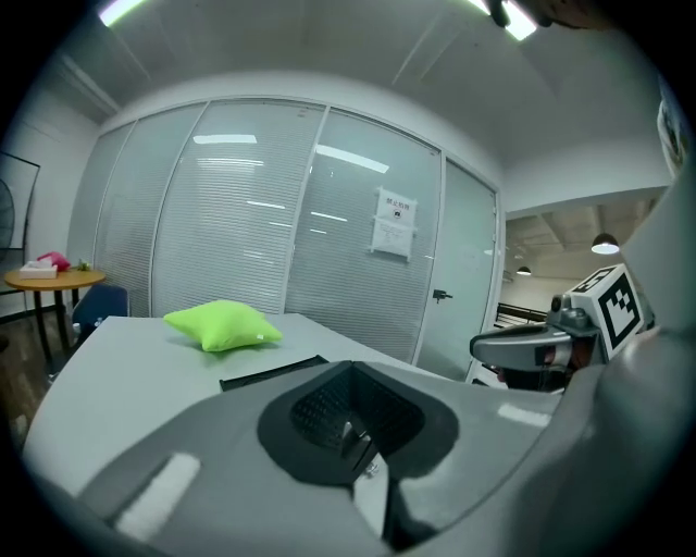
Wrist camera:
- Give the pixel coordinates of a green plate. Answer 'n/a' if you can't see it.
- n/a
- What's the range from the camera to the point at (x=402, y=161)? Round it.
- 1.11 m.
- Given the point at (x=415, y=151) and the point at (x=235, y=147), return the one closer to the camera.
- The point at (x=235, y=147).
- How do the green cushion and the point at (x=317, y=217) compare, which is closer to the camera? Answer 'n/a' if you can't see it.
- The green cushion.
